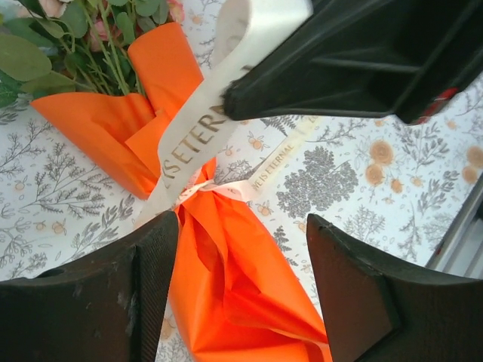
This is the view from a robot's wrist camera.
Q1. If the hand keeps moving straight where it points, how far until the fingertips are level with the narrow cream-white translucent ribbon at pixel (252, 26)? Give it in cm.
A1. about 1.5 centimetres

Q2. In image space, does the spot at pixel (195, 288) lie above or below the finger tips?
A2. below

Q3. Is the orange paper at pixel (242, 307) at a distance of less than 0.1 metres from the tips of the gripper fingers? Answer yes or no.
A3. no

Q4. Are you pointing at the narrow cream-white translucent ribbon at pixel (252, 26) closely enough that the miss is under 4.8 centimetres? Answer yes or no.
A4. no

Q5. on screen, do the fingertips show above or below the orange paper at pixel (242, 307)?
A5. above

